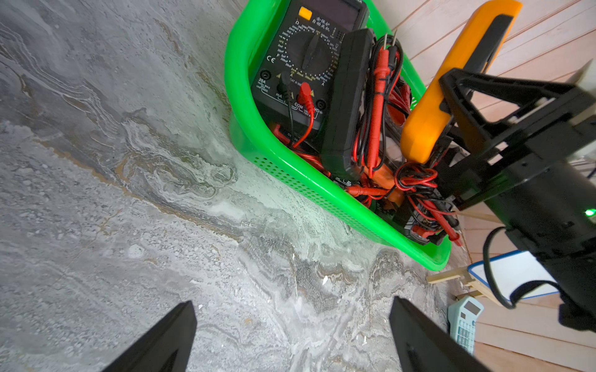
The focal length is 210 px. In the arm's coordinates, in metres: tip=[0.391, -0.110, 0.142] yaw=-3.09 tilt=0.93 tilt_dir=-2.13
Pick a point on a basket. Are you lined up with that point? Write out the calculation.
Basket: at (290, 167)
Going straight down, the gripper lands at: (208, 276)
Offset right in the image ≈ 0.022 m
Offset up in the image ≈ 0.077 m
Image right, in the arm's axes = (cos(yaw), sin(yaw)) = (cos(-3.09), sin(-3.09)) = (-0.999, -0.052)
Image up, in the arm's axes = (-sin(yaw), cos(yaw)) = (0.052, -0.999)
Move = offset right × image right + offset up × image up = 0.022 × (-0.999, -0.052) + 0.077 × (0.052, -0.999) = (-0.018, -0.078) m
New position = tip + move = (0.391, -0.110) + (-0.018, -0.078) = (0.373, -0.188) m
Length of the move = √((-0.018)² + (-0.078)²) = 0.080 m
Lined up (within 0.02 m)? 0.080 ≥ 0.02, so no
